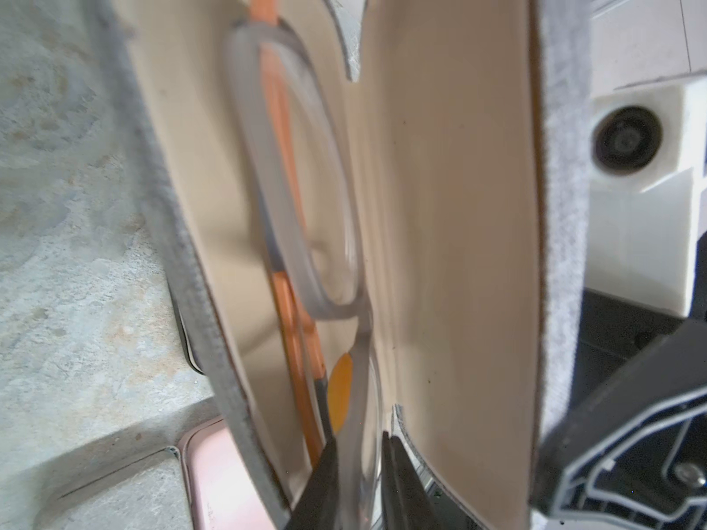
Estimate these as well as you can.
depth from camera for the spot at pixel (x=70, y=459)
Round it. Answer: 0.18 m.
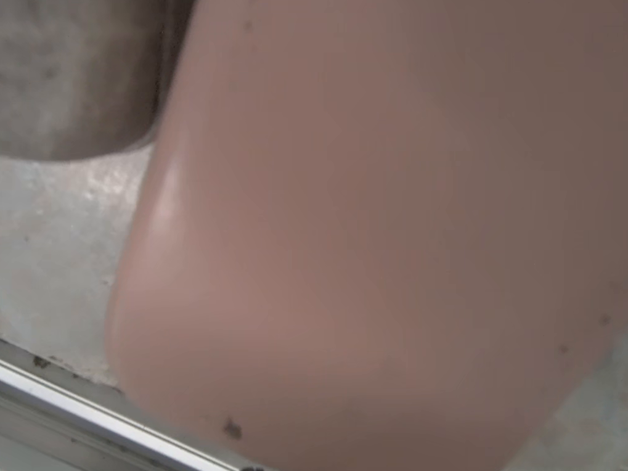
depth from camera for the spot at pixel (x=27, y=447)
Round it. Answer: 0.11 m.
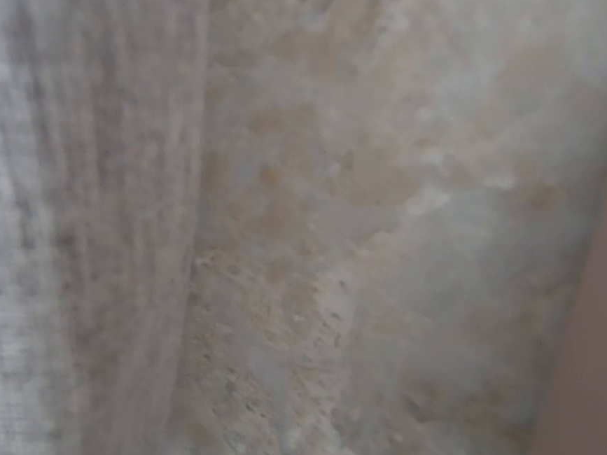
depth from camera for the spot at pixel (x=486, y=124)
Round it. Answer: 0.08 m.
